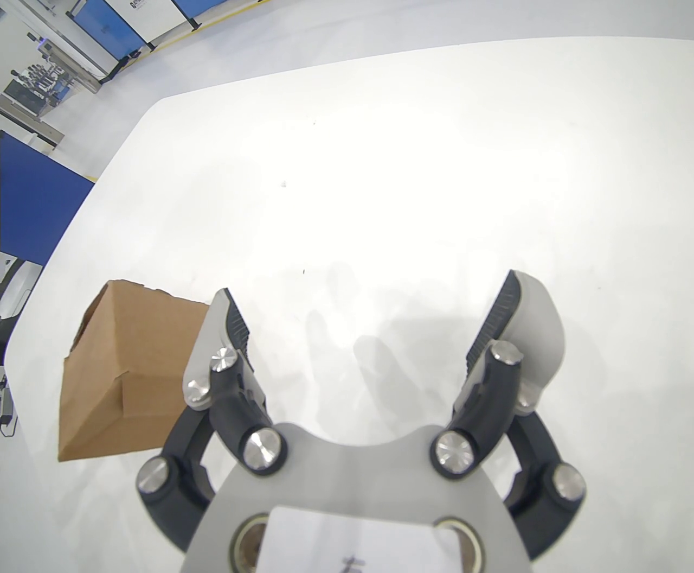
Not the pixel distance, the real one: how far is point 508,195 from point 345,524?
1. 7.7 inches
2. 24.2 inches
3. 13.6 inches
1
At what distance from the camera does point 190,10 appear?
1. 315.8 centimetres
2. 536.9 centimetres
1
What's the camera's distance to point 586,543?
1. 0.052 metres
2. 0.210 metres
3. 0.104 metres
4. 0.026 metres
3
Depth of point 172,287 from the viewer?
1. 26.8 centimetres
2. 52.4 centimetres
1
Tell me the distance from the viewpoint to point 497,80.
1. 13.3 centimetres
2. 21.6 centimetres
2
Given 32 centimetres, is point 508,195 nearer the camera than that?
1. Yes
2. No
1
